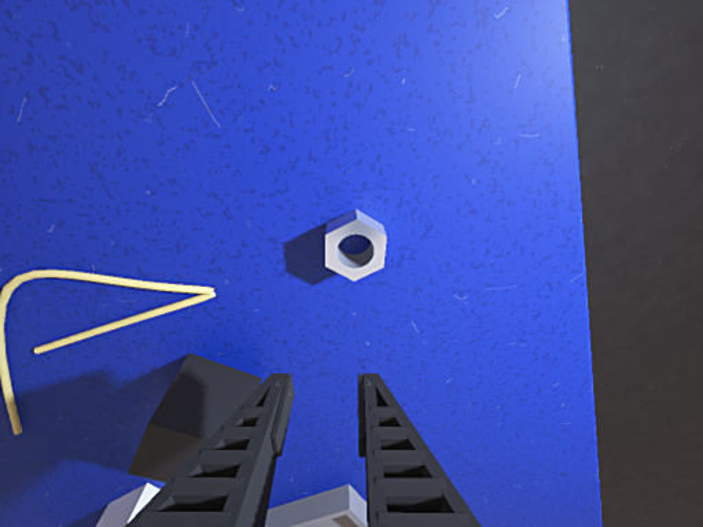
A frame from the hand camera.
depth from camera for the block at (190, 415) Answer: 14.9 cm
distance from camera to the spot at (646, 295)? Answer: 108.0 cm
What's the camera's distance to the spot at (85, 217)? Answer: 13.7 cm
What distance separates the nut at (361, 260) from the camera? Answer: 14.3 cm
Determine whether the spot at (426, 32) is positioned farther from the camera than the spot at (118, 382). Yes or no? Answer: No
